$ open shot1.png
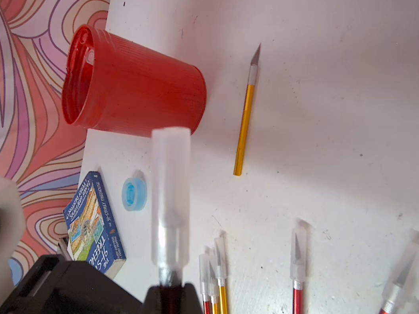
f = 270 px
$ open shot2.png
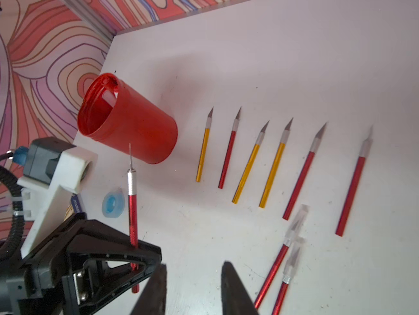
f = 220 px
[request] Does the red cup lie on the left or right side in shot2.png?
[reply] Left
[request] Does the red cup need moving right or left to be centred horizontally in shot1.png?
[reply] Right
